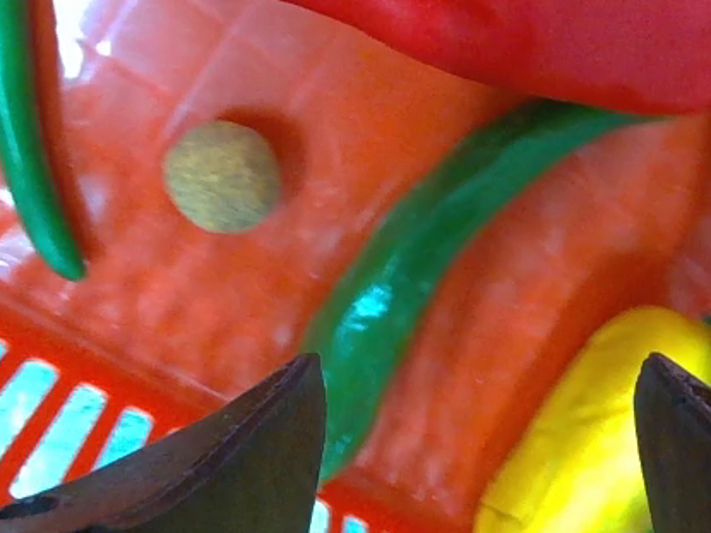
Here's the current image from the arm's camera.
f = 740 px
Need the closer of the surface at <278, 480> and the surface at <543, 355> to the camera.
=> The surface at <278, 480>
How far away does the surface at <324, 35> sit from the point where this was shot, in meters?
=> Approximately 0.196 m
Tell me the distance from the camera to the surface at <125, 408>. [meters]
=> Approximately 0.224 m
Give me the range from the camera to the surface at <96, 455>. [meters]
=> Approximately 0.206 m
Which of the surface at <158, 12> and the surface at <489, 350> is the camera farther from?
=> The surface at <489, 350>
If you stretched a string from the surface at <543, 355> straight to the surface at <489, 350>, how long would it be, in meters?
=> Approximately 0.018 m
